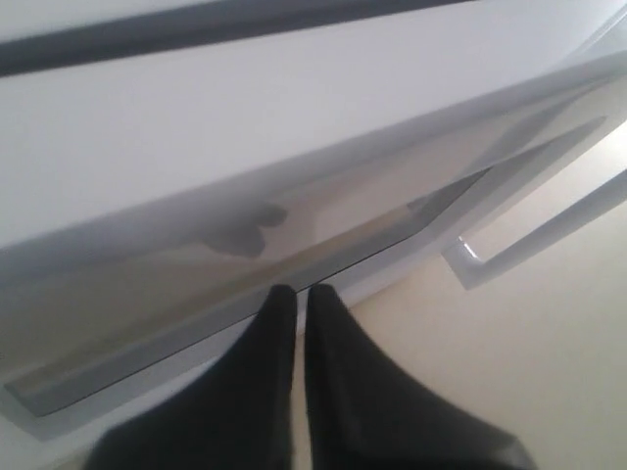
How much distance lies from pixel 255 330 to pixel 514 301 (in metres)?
0.362

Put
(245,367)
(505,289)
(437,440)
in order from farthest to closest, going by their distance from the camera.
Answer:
(505,289) > (245,367) > (437,440)

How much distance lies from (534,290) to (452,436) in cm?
39.9

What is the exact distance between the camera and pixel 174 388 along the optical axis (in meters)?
0.217

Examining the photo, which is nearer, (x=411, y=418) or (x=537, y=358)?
(x=411, y=418)

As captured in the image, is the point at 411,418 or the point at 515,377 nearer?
the point at 411,418

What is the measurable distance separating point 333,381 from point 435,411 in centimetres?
1.8

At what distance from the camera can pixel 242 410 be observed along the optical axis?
0.209ft

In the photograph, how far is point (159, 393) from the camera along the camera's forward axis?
0.213 metres

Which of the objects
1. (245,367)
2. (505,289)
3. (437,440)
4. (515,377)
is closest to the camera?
(437,440)

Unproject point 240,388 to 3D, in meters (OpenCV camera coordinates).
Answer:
(-0.010, 0.026, 0.071)

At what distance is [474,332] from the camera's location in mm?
378

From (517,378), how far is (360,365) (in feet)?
1.102

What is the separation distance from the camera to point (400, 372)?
8.0 centimetres

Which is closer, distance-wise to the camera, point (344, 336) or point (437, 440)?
point (437, 440)

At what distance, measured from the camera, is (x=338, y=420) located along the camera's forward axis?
66 millimetres

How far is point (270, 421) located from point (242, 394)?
0.034 feet

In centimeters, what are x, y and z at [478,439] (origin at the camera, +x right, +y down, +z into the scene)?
(1.9, 2.6, 5.7)

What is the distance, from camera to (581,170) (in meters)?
0.520

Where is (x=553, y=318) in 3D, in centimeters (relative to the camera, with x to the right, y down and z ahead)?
(20.0, 8.7, 40.3)

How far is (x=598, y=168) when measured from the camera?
528 mm

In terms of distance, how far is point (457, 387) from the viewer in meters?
0.351

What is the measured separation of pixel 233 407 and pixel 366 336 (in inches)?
1.33
